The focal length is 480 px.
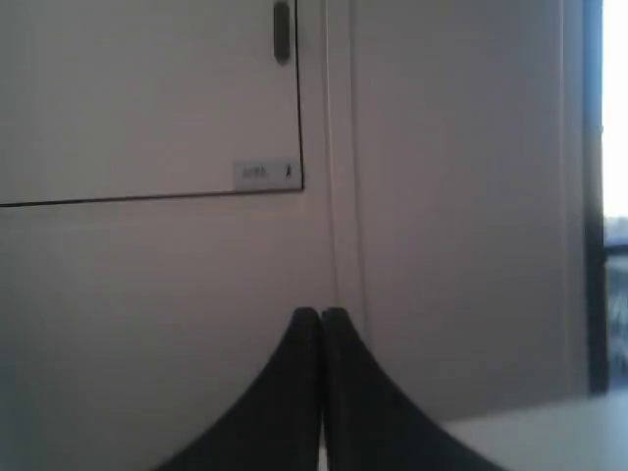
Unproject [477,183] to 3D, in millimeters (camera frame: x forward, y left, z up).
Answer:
(1079, -367, 66)

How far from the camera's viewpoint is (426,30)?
1005 mm

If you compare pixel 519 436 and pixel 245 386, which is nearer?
pixel 519 436

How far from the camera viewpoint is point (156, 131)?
2.982ft

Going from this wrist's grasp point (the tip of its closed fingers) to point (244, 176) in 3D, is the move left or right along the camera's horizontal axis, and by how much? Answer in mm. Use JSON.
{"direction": "left", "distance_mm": 136}

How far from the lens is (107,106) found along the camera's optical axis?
88.4 cm

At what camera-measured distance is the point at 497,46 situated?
104.2 centimetres

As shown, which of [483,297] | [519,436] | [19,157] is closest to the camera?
[519,436]

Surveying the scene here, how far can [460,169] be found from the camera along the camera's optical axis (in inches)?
41.94

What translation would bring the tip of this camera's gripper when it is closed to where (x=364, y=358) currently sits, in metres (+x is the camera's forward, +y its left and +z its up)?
(-0.030, -0.008, 0.005)

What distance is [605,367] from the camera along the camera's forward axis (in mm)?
1221

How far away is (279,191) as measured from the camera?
98.1 centimetres

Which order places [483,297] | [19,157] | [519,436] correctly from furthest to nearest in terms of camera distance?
[483,297] > [19,157] > [519,436]

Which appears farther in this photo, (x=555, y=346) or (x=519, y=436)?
(x=555, y=346)

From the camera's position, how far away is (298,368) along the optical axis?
86 mm

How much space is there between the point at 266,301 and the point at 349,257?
200mm

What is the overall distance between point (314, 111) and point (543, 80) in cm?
52.2

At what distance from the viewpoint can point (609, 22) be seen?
1060mm

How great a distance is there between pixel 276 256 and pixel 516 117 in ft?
2.005

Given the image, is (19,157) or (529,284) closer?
(19,157)

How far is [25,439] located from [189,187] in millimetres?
580

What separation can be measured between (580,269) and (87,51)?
116.1 cm

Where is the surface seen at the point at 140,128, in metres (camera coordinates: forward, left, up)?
(0.902, 0.319, 0.159)

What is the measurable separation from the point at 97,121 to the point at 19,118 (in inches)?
5.00

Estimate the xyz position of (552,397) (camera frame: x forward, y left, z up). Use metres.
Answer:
(1.221, -0.601, -0.461)

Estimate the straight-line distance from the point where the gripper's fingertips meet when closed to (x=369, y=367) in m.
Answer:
0.034

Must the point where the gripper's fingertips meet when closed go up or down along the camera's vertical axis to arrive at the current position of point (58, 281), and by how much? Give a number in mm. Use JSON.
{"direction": "down", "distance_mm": 94}
